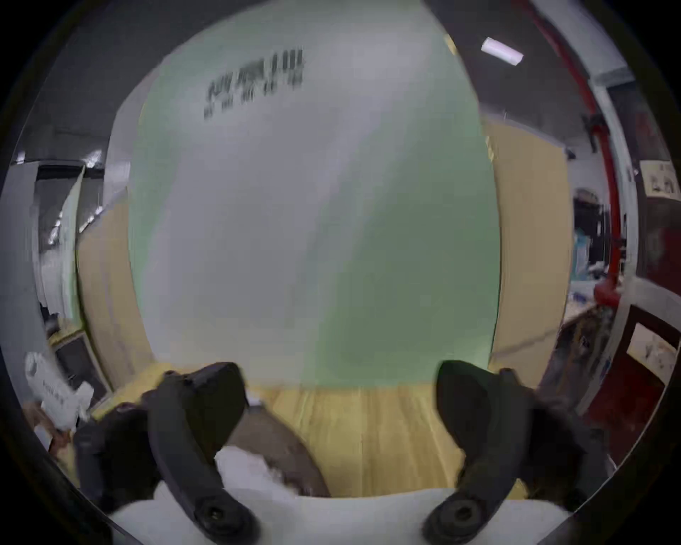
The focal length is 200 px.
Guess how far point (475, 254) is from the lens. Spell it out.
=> thirty-nine centimetres
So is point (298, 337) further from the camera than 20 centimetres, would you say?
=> yes
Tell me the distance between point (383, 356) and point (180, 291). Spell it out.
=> fifty-eight centimetres
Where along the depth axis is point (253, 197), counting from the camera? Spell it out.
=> forty-one centimetres
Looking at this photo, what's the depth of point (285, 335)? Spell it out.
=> forty-five centimetres
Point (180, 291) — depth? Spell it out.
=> forty-six centimetres
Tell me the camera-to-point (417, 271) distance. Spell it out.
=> forty-one centimetres
